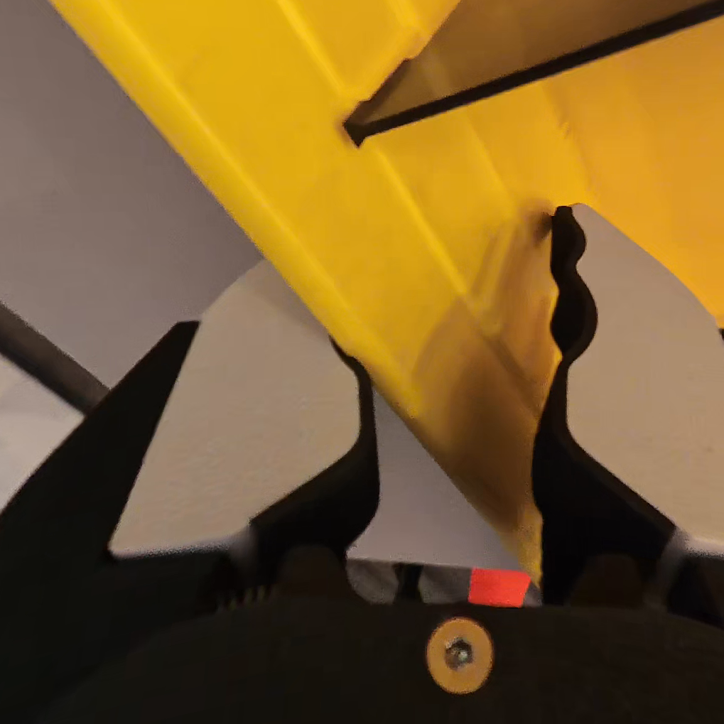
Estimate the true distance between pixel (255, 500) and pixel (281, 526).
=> 0.4 centimetres
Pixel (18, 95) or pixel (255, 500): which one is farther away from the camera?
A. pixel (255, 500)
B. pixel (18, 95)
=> B
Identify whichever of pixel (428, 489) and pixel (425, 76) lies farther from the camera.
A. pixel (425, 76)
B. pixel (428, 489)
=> B
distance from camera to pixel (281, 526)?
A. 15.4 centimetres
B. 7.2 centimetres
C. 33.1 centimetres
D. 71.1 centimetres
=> B
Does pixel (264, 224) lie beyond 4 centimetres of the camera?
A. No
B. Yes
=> B
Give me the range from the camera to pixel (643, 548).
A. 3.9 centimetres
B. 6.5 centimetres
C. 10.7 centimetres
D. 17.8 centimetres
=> B
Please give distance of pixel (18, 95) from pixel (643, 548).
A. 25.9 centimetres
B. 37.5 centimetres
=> A
